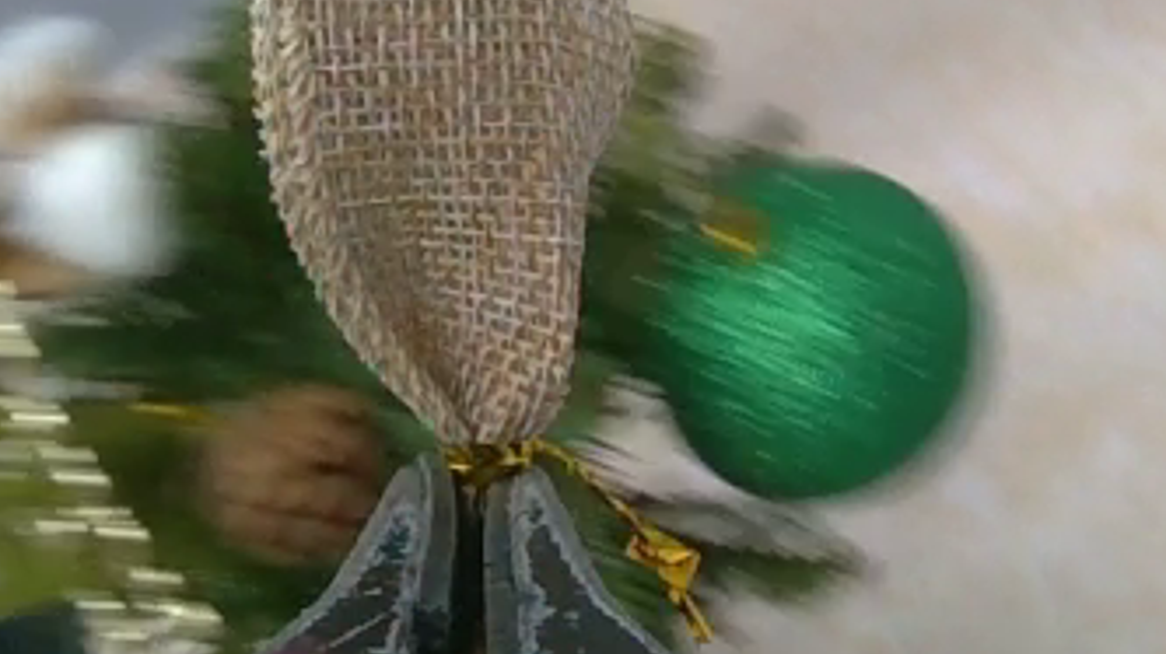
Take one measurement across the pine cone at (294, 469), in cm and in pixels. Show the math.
Actual span ≈ 3.6 cm
Edge pixels: (294, 386), (294, 564)
Span in the image = 564 - 386 = 178 px
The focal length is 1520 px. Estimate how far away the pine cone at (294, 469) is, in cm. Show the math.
Depth = focal length × actual span / span in the image = 1520 × 3.6 / 178 = 30.7 cm
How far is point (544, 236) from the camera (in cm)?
13.7
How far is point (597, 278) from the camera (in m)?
0.329
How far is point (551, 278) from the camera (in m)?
0.137
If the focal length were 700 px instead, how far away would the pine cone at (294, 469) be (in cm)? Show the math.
Depth = focal length × actual span / span in the image = 700 × 3.6 / 178 = 14.2 cm
